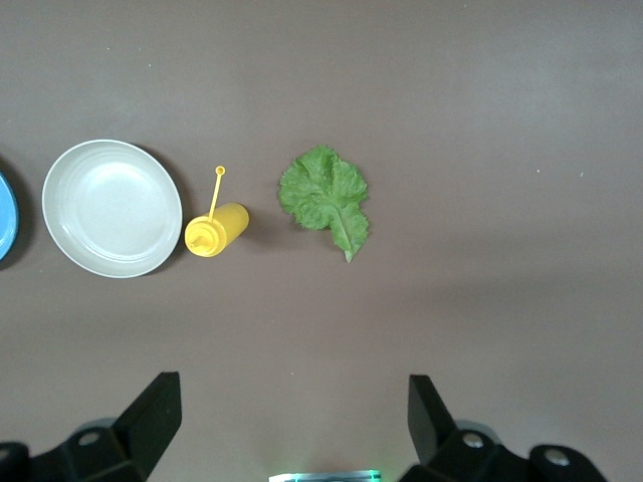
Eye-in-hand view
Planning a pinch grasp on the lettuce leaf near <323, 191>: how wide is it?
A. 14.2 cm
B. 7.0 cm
A
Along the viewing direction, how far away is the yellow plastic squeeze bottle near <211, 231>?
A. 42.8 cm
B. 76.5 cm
A
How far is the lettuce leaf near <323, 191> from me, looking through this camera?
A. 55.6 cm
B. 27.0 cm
A
